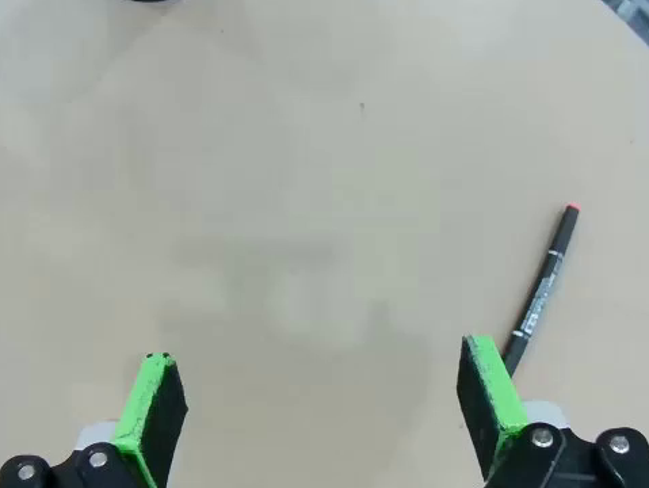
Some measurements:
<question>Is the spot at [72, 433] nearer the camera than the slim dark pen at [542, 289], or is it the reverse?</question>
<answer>the spot at [72, 433]</answer>
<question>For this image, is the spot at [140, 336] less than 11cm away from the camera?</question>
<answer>no</answer>
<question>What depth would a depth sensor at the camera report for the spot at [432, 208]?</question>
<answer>26.3cm</answer>
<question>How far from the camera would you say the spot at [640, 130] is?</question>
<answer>29.5cm</answer>
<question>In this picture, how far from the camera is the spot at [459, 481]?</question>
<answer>25.3cm</answer>
